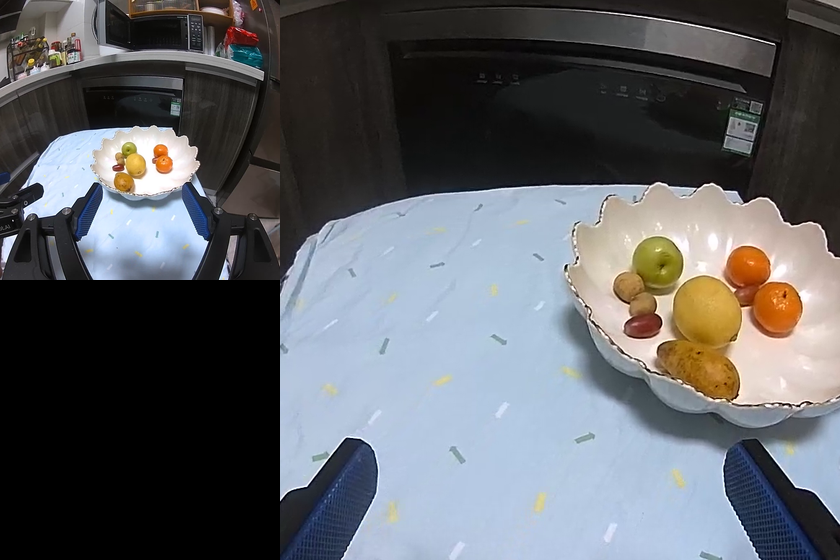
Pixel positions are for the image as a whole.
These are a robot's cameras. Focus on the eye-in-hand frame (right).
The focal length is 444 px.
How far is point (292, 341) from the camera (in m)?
0.348
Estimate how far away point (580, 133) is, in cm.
62.8
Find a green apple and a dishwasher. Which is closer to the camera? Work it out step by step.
Green apple: pixel (657, 260), depth ≈ 38.4 cm
Dishwasher: pixel (585, 116), depth ≈ 60.7 cm
Compare the depths: 38.4 < 60.7
Closer: green apple
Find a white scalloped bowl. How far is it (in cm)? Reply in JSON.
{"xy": [807, 362], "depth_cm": 34.1}
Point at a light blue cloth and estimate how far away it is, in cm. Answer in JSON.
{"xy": [448, 370], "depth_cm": 34.4}
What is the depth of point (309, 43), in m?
0.482
